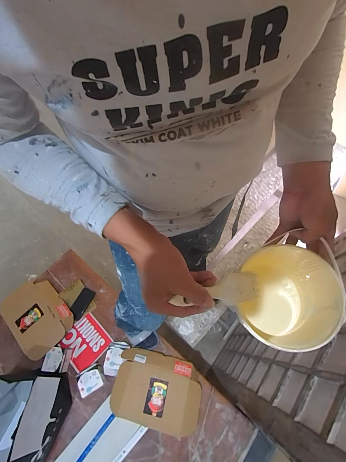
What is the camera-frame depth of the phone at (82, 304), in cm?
113.1
